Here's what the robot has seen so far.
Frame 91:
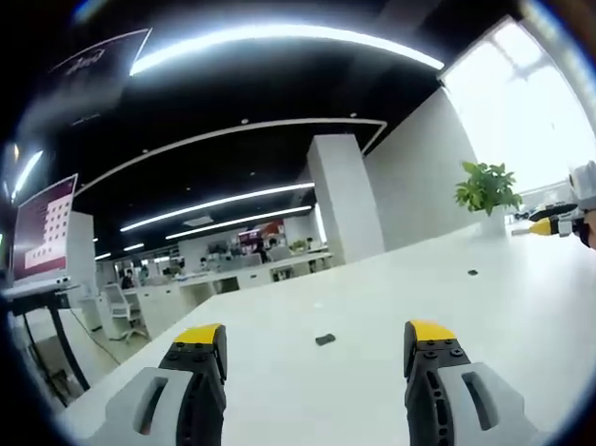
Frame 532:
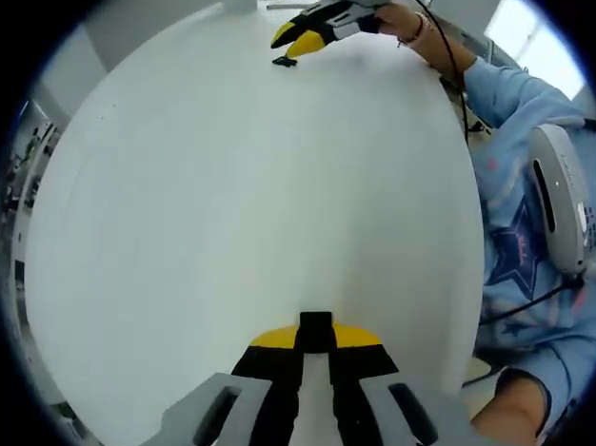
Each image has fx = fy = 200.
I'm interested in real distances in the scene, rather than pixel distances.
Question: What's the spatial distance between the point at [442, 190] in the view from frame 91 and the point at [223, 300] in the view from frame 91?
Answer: 2.76 meters

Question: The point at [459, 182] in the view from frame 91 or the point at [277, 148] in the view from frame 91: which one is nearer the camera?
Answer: The point at [459, 182] in the view from frame 91

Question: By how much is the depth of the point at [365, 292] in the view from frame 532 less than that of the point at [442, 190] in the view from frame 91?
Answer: 2.05 meters

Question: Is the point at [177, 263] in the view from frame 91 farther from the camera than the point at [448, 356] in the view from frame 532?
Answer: Yep

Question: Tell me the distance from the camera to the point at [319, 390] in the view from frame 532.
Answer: 0.10 meters

